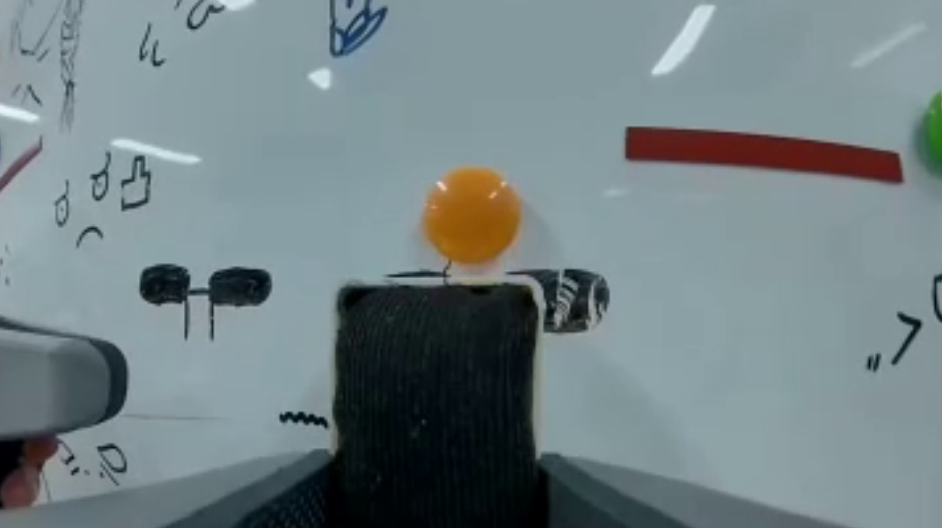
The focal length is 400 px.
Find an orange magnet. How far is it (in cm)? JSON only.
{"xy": [473, 215], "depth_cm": 11.8}
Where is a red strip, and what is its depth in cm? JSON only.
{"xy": [645, 143], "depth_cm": 11.3}
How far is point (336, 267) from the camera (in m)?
0.140
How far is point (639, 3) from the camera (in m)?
0.112
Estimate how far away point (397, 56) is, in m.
0.134
